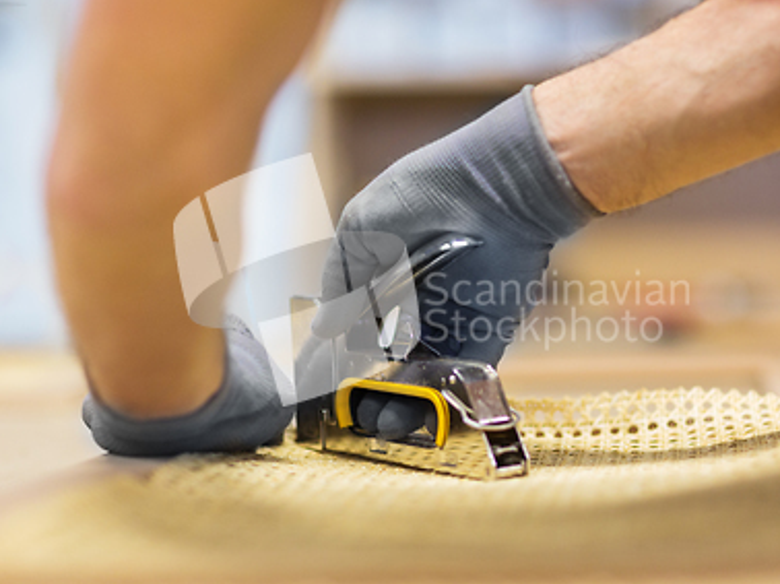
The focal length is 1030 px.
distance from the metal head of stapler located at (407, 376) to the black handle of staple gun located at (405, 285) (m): 0.052
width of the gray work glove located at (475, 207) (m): 0.113
